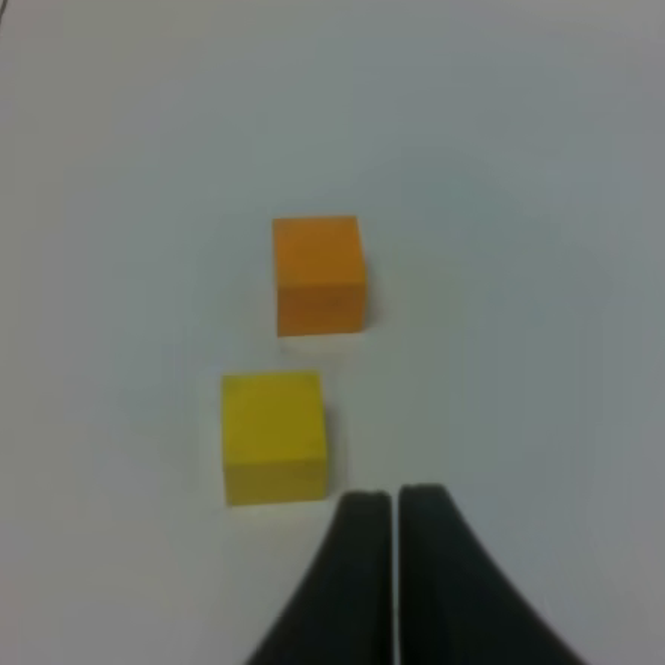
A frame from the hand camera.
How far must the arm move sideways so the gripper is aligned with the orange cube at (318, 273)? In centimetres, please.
Maybe 1.0 cm to the left.
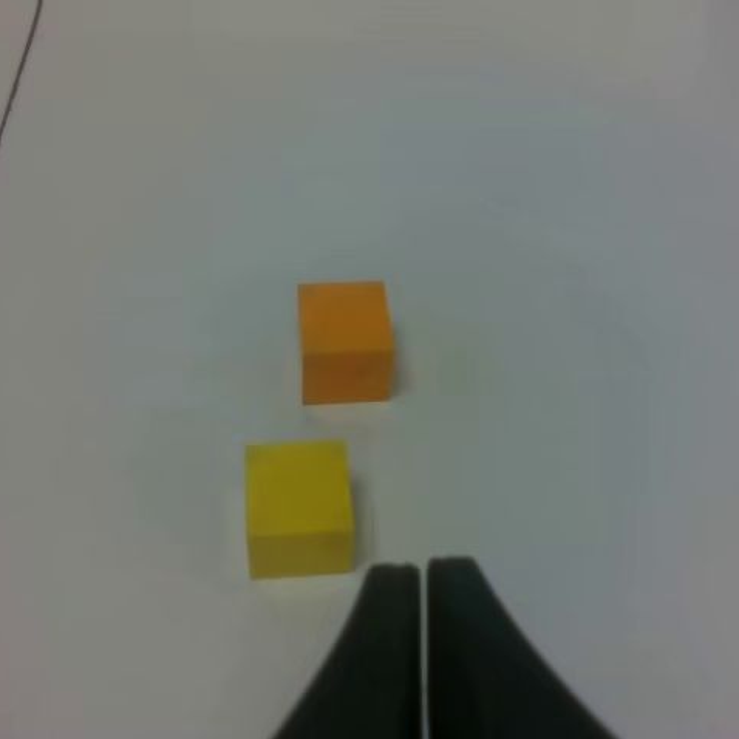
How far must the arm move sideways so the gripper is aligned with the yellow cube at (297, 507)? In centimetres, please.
Maybe 2.9 cm to the left.
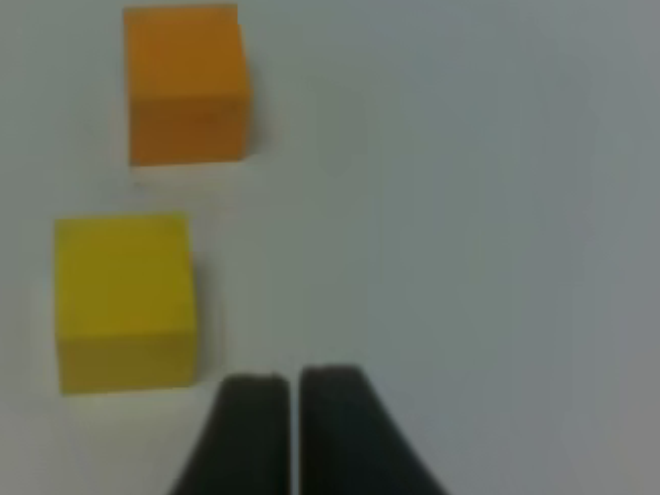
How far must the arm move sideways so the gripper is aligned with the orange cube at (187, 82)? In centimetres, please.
Maybe 1.2 cm to the left.
